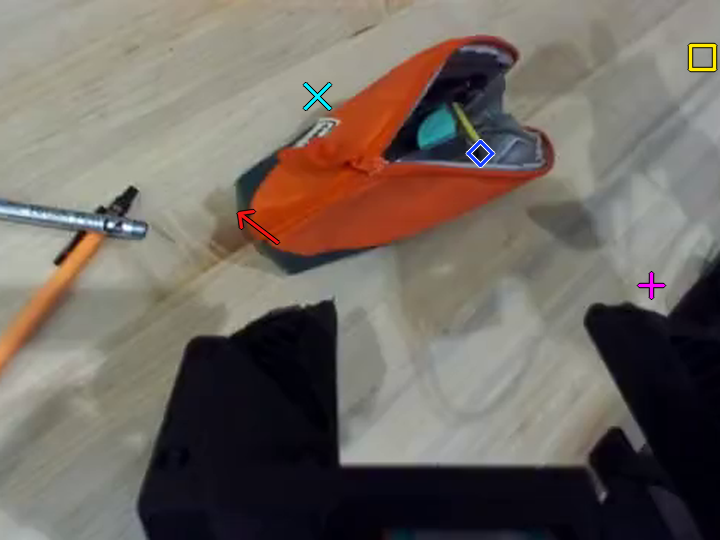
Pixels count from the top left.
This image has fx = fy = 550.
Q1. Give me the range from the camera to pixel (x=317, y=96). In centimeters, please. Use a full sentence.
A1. The camera sees pixel (x=317, y=96) at a depth of 40.7cm.

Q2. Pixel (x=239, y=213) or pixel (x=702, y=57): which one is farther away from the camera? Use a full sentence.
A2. Between pixel (x=239, y=213) and pixel (x=702, y=57), the greater distance from the camera belongs to pixel (x=702, y=57).

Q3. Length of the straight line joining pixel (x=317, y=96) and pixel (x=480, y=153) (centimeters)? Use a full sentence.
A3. Between pixel (x=317, y=96) and pixel (x=480, y=153), the distance is 13.2cm.

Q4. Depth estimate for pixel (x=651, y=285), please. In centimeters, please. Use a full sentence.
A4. The estimated depth of pixel (x=651, y=285) from the camera is 55.3cm.

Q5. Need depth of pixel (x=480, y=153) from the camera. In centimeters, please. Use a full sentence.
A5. Pixel (x=480, y=153) is at a depth of 42.5cm.

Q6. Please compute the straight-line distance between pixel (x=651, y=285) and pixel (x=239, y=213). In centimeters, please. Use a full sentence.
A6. A straight line from pixel (x=651, y=285) to pixel (x=239, y=213) would be 41.8cm long.

